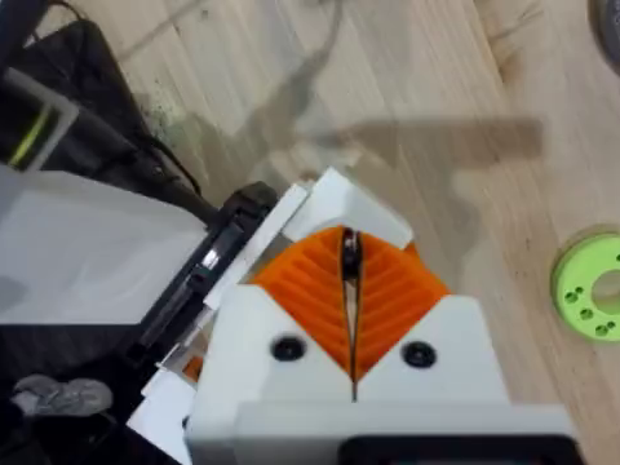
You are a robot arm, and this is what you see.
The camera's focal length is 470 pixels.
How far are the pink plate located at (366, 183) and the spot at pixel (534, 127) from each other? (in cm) Can't see any pink plate.
Give the depth of the spot at pixel (619, 176) relative to the camera. (in cm) 35.9 cm.
I want to know how far the spot at pixel (496, 53) is from the camera. (in cm) 35.6 cm.
